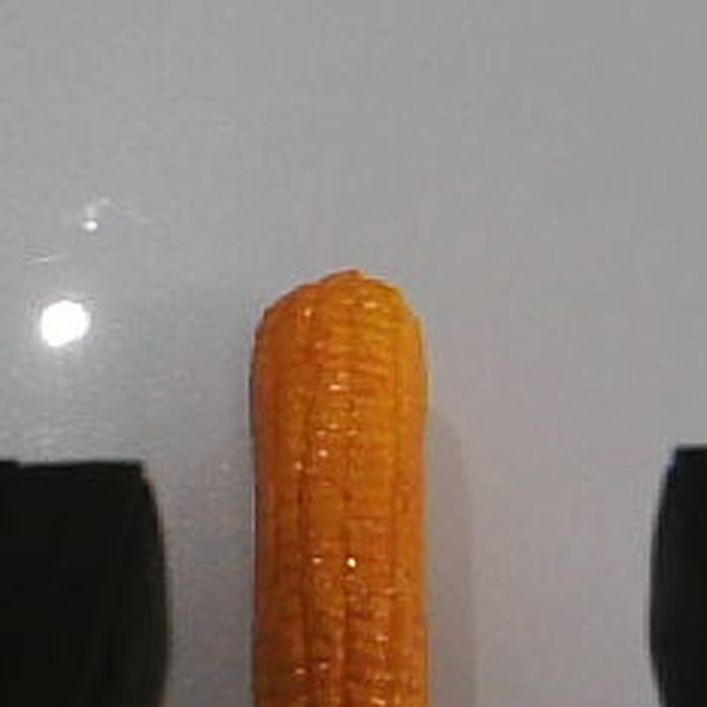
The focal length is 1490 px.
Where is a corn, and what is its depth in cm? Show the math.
Pixel: (338, 347)
Endpoints: (256, 573), (423, 573)
Apparent size = 423 - 256 = 167 px
Physical size ≈ 3.7 cm
Distance = focal length * physical size / apparent size = 1490 * 3.7 / 167 = 33.0 cm
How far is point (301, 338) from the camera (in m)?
0.36
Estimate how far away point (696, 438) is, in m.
0.39
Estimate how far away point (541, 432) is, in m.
0.39
